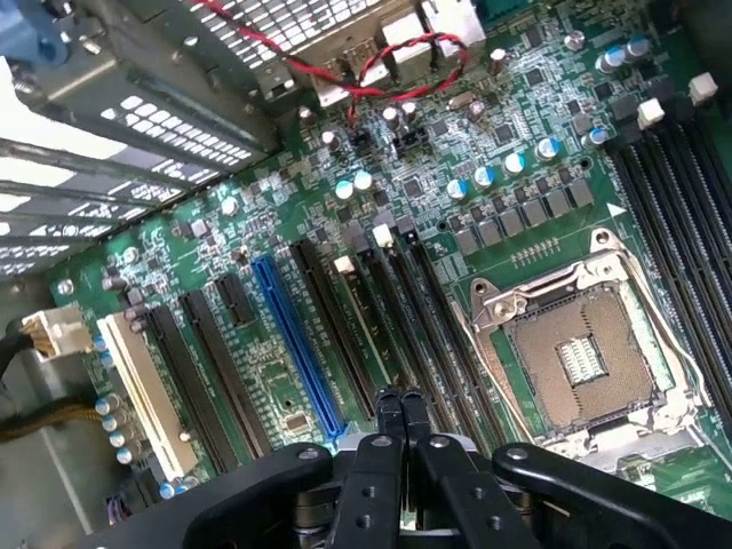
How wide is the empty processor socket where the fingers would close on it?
4.8 cm or so.
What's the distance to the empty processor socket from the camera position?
Approximately 19.9 cm.
